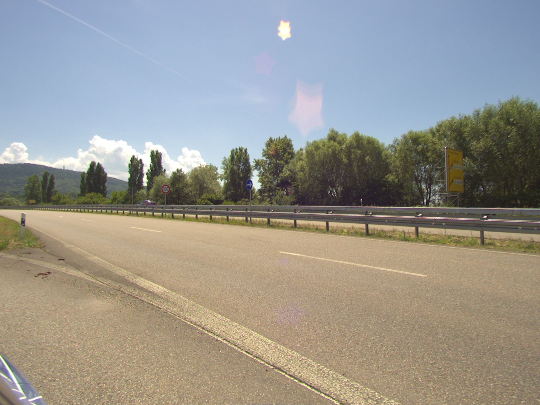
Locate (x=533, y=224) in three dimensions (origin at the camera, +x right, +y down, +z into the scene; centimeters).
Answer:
(689, 57, 872)

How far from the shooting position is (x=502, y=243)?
9771 mm

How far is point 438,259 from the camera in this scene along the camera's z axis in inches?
289

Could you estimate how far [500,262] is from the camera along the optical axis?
266 inches

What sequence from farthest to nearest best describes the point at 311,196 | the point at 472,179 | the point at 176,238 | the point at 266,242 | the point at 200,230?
the point at 311,196
the point at 472,179
the point at 200,230
the point at 176,238
the point at 266,242

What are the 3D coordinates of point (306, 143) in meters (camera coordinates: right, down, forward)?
(4.19, -6.66, 38.85)

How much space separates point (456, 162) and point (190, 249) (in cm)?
2373

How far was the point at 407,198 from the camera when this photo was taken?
33018mm

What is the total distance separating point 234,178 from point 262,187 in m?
5.55

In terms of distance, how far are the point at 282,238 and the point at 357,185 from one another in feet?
96.4

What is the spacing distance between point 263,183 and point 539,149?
3273 centimetres

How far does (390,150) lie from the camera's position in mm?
36668

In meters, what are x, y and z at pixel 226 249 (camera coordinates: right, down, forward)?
(-1.21, 1.28, 9.48)

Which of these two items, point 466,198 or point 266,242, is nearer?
point 266,242

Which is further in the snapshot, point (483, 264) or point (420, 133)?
point (420, 133)

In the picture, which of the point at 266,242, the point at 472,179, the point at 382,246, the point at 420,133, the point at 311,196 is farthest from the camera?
the point at 311,196

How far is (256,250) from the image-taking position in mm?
9180

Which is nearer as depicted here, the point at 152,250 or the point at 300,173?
the point at 152,250

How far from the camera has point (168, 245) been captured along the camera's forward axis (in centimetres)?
1059

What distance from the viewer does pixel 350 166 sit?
38856mm

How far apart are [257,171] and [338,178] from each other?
17.3 metres

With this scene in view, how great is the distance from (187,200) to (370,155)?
46.4 m

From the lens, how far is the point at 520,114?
24678mm
